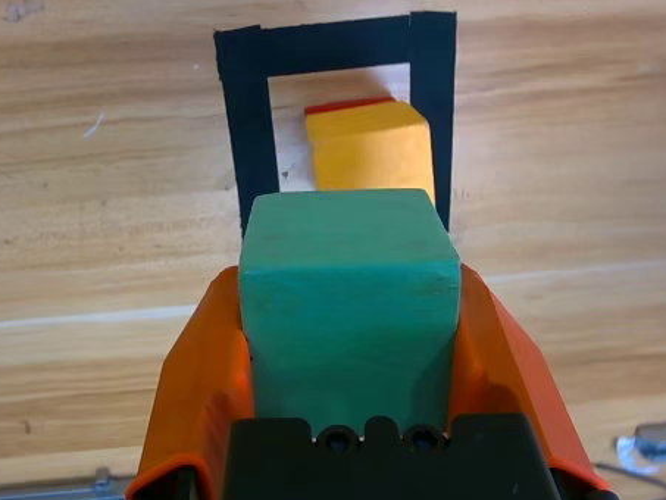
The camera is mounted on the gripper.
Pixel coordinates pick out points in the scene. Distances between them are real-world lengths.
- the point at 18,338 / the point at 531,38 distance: 29.0cm.
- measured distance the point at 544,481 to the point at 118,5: 23.6cm.
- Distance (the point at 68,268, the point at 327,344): 21.1cm.
